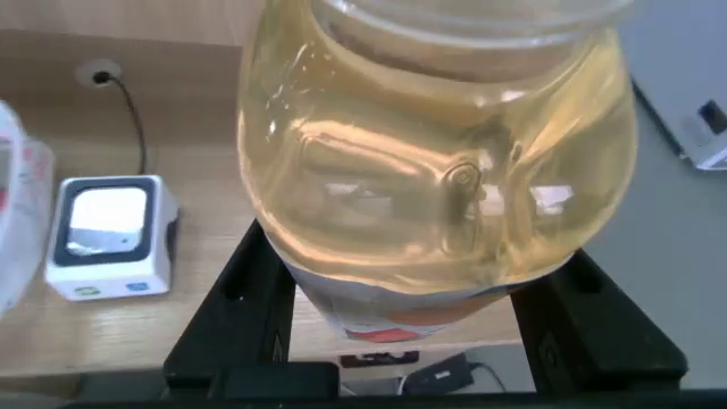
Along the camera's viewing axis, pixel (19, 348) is 35.4 centimeters out.
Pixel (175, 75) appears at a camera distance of 53.9 centimeters.
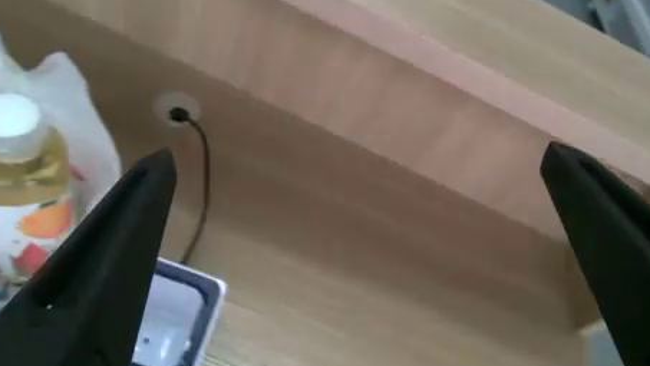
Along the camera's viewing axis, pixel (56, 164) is 31.1 centimeters out.
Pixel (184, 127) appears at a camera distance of 55.5 centimeters.
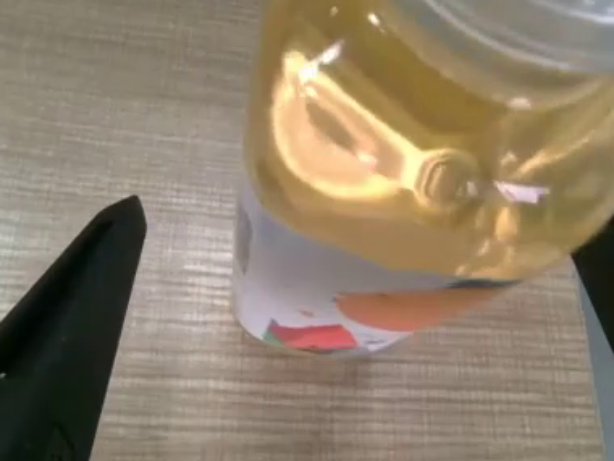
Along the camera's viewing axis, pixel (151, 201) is 21.6 centimeters out.
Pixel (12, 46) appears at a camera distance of 22.7 centimeters.
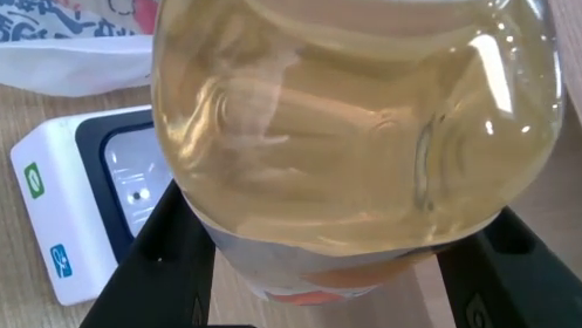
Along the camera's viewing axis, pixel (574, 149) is 26.2 centimeters out.
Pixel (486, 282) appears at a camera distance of 7.6 centimeters.
